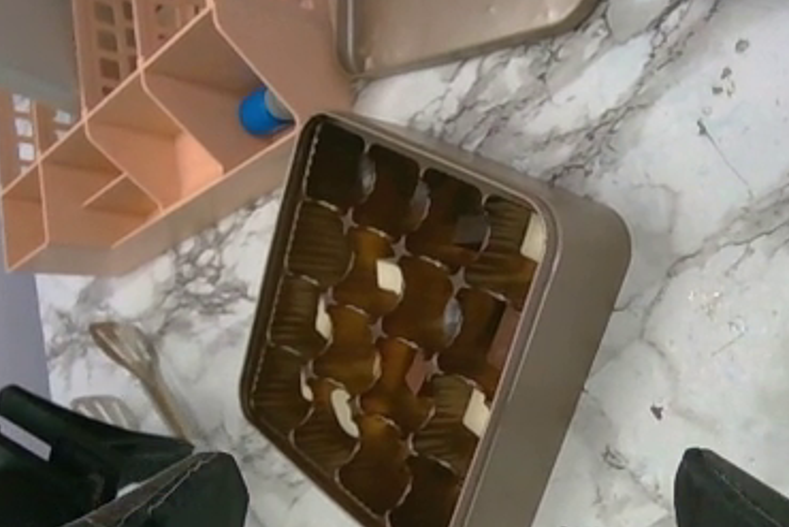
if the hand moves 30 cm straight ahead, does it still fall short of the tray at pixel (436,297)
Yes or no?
No
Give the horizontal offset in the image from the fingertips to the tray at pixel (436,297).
1.9 cm to the left
